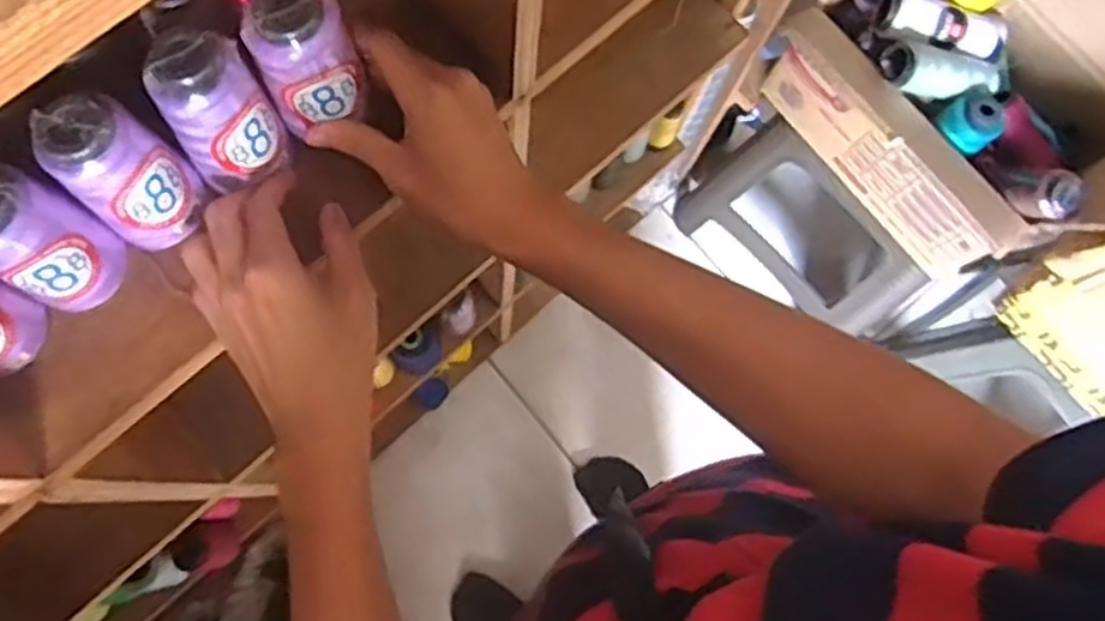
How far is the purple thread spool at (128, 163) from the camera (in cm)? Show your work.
Edge pixels: (38, 108), (189, 237)
Actual span ≈ 9.7 cm
Apparent span = √((189 - 38)² + (237 - 108)²) = 199 px
Focal length ≈ 870 px
Depth = focal length × actual span / apparent span = 870 × 9.7 / 199 = 42.4 cm
